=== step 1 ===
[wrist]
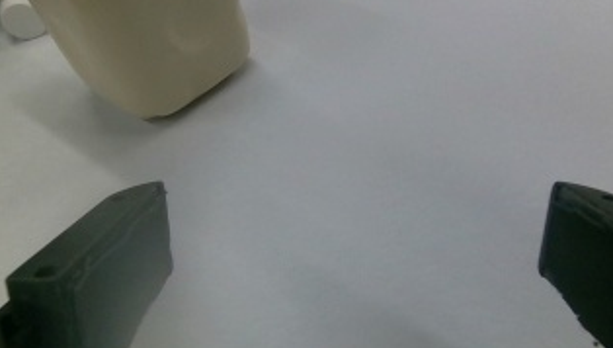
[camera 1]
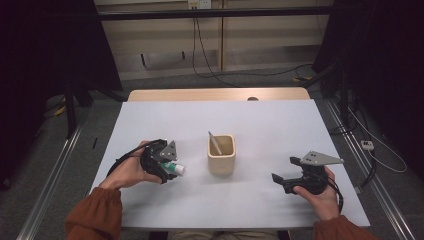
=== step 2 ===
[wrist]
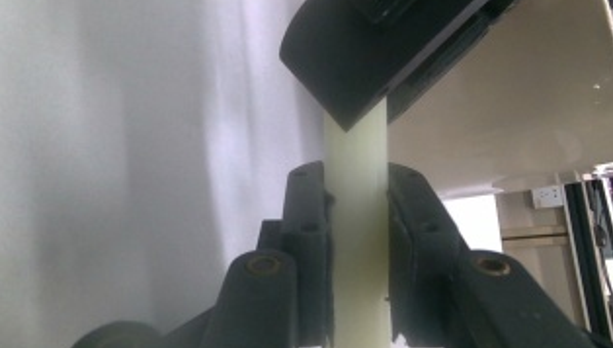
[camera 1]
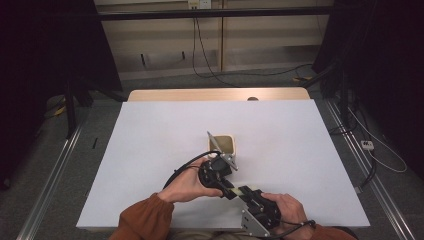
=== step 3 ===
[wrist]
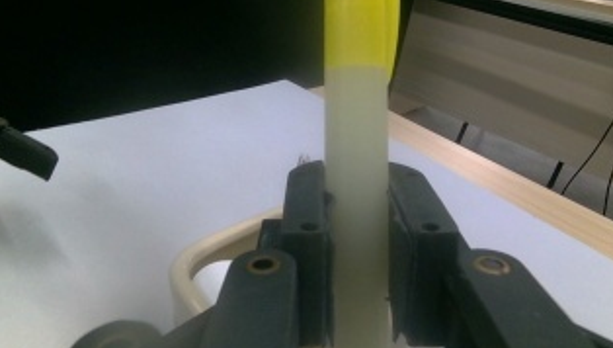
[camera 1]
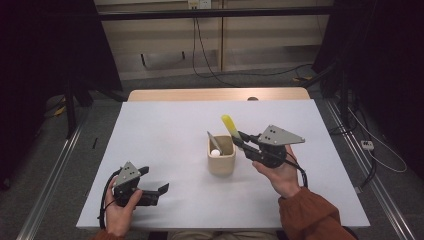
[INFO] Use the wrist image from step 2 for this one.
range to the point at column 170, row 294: 4.4 in
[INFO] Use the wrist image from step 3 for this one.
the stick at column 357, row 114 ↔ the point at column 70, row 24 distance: 28.7 in
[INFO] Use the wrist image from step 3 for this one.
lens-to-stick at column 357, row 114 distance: 3.5 in
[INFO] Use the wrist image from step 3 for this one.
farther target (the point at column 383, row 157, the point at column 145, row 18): the point at column 145, row 18
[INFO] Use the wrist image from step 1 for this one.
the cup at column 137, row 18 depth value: 7.0 in
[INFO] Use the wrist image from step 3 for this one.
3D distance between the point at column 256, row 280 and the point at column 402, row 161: 16.4 in
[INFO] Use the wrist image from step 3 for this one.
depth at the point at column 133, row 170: 16.3 in
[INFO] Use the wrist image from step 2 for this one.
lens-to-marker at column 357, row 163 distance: 3.4 in
